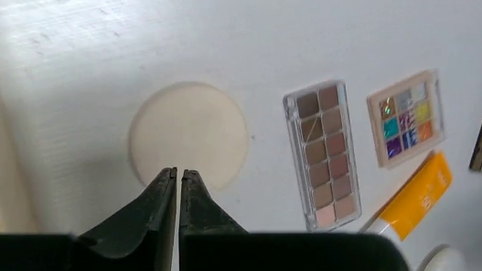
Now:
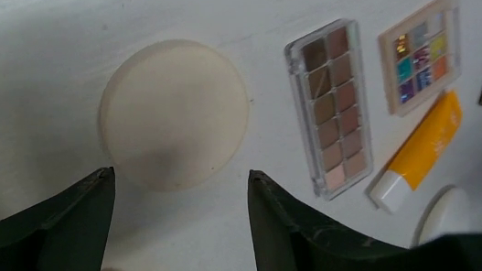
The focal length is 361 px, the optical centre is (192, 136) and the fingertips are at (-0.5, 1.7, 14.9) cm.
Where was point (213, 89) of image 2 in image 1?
[220, 123]
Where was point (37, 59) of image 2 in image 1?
[91, 85]
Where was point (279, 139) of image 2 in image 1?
[275, 173]
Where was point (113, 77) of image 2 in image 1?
[144, 104]
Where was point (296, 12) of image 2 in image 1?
[293, 70]
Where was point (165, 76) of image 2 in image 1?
[183, 108]
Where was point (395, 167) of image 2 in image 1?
[384, 215]
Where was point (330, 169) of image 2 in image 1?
[321, 207]
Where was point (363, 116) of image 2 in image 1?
[352, 164]
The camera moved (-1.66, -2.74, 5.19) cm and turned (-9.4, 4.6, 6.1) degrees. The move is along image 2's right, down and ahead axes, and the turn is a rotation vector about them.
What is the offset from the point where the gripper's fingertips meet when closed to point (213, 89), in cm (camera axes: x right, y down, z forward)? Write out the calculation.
Match in image 1: (220, 123)
Lens distortion: small
With the camera's turn undone = (220, 123) rotated by (9.4, -4.6, -6.1) degrees = (186, 62)
Disparity in x = 186 - 213 = -27 px
Pixels from centre = 186 - 192 = -6 px
Depth = (focal length × move right - pixels from centre × move ahead) / disparity = (361 × (-1.66) - (-6) × 5.19) / (-27) = (-599.26 - (-31.14)) / (-27) = -568.12 / (-27) = 21.0 cm
Right of the camera = (x - centre x) × depth / focal length = (213 - 192) × 21.0 / 361 = 1.2 cm
Down from the camera = (y - centre y) × depth / focal length = (89 - 136) × 21.0 / 361 = -2.7 cm
From the fingertips = (right, down, depth) - fingertips = (1.2, -2.7, 21.0) - (-0.5, 1.7, 14.9) = (1.7, -4.4, 6.1) cm
Between the fingers? no
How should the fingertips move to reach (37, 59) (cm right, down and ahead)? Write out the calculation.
Match in image 1: (91, 85)
Lens distortion: small
With the camera's turn undone = (91, 85) rotated by (9.4, -4.6, -6.1) degrees = (46, 34)
Disparity in y = 34 - 59 = -25 px
Pixels from centre = 34 - 136 = -102 px
Depth = (focal length × move down - pixels from centre × move ahead) / disparity = (361 × (-2.74) - (-102) × 5.19) / (-25) = (-989.14 - (-529.38)) / (-25) = -459.76 / (-25) = 18.4 cm
Right of the camera = (x - centre x) × depth / focal length = (37 - 192) × 18.4 / 361 = -7.9 cm
Down from the camera = (y - centre y) × depth / focal length = (59 - 136) × 18.4 / 361 = -3.9 cm
From the fingertips = (right, down, depth) - fingertips = (-7.9, -3.9, 18.4) - (-0.5, 1.7, 14.9) = (-7.4, -5.6, 3.5) cm
Between the fingers? no
